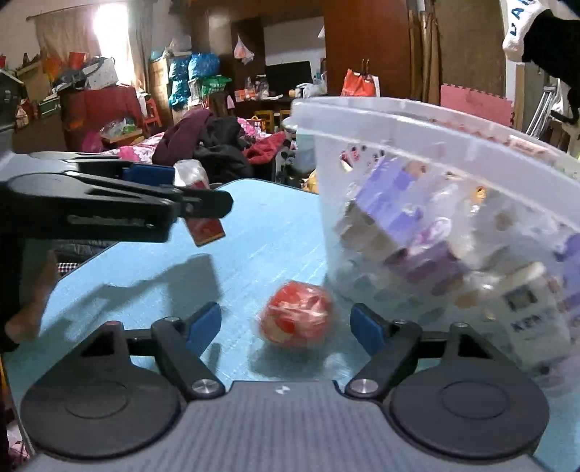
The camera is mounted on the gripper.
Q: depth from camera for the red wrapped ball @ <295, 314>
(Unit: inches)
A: 5.1 in.
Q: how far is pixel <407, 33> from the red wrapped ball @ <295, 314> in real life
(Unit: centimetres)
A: 237.0 cm.
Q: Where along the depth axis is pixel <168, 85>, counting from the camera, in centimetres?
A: 270.1 cm.
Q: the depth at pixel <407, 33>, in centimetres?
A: 150.1 cm.
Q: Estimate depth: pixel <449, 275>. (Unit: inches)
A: 4.9 in.
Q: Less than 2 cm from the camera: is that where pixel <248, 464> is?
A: No.
